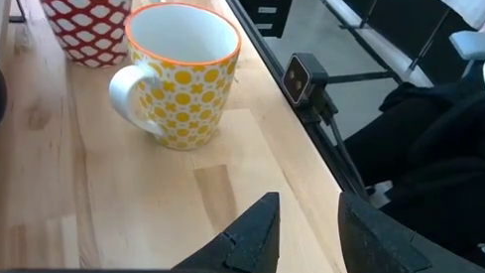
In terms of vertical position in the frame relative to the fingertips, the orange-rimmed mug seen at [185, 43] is further up.
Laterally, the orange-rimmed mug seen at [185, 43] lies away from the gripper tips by 10 cm left.
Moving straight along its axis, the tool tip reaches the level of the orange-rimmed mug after 20 cm.
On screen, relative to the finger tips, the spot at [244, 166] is higher.
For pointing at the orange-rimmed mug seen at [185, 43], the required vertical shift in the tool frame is up.
